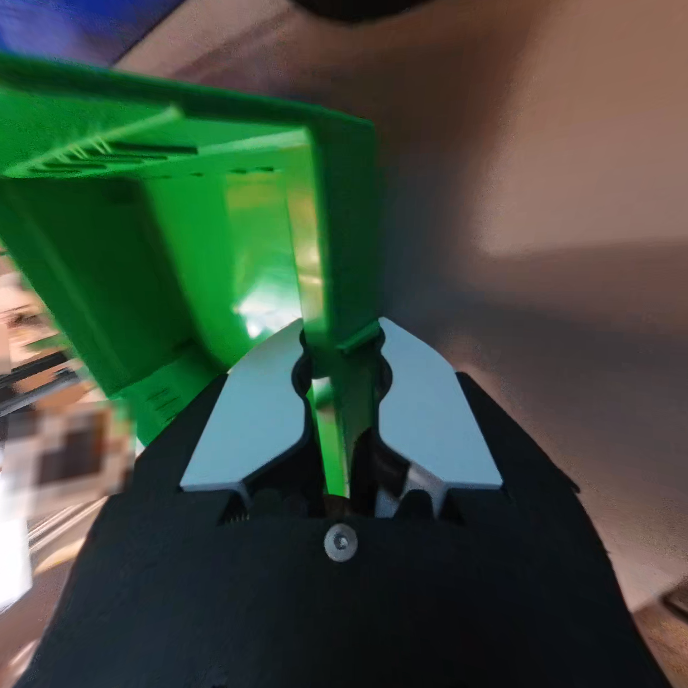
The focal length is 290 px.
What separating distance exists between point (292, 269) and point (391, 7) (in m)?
0.10

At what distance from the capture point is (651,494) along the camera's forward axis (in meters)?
0.10

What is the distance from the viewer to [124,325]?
27.9 cm

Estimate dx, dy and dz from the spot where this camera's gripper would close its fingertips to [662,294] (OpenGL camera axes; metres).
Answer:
(0.087, 0.004, 0.065)

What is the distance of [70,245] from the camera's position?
0.23 m

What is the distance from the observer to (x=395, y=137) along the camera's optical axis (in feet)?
0.34

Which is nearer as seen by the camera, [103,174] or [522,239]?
[522,239]

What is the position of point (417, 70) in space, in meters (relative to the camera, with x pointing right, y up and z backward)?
(0.023, 0.086, -0.091)

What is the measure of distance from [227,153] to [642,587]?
23.4 centimetres

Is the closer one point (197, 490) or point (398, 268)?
point (197, 490)

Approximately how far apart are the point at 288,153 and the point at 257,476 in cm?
8.2

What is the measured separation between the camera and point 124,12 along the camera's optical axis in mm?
139

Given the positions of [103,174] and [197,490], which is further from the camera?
[103,174]

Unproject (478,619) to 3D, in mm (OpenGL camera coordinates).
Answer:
(19, -39, -41)

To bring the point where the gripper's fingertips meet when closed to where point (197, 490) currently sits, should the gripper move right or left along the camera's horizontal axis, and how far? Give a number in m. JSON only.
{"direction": "left", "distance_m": 0.031}

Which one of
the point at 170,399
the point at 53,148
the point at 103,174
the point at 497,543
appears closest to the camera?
the point at 497,543

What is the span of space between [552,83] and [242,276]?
172 mm

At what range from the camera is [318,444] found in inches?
5.62

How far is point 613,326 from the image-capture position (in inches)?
3.48

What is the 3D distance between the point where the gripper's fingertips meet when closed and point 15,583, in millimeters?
768

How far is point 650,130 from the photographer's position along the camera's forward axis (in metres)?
0.07

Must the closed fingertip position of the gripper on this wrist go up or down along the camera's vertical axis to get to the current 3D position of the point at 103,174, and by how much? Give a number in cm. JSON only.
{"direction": "up", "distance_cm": 10.7}

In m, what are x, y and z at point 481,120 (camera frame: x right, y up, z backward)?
(0.041, 0.067, -0.087)

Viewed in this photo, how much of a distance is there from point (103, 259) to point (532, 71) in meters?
0.32

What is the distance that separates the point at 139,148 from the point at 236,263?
10.3 cm

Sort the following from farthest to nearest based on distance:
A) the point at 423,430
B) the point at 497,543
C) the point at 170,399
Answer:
the point at 170,399 → the point at 423,430 → the point at 497,543

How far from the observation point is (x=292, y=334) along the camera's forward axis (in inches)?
4.43
